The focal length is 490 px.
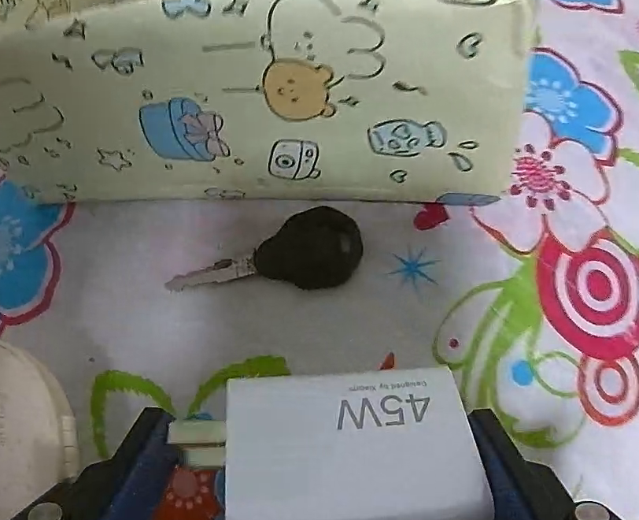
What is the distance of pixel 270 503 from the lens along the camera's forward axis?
0.093 m

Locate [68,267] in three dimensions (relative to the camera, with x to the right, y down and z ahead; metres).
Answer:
(-0.107, 0.002, 0.187)

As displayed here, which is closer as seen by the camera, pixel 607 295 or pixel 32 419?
pixel 32 419

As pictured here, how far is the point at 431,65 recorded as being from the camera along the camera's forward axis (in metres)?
0.116

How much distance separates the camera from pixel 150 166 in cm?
16.7

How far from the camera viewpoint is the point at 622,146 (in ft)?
0.636

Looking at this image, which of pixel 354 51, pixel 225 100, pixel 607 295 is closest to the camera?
pixel 354 51

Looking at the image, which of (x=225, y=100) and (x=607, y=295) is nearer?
(x=225, y=100)

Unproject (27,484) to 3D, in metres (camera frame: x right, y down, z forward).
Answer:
(-0.081, 0.061, 0.106)

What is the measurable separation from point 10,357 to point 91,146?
0.255ft

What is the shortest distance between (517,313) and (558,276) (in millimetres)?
24

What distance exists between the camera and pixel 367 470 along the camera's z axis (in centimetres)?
9.9

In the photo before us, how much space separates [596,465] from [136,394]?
167 mm

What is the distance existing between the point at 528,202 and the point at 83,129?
17.0cm

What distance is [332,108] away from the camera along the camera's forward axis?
135 mm

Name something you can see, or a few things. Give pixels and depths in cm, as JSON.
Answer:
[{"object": "pale yellow cartoon box", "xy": [244, 90], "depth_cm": 13.0}, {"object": "black-headed key", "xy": [306, 253], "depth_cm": 17.7}]

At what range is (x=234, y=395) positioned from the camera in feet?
0.364

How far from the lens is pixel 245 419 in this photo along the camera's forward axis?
0.350 ft
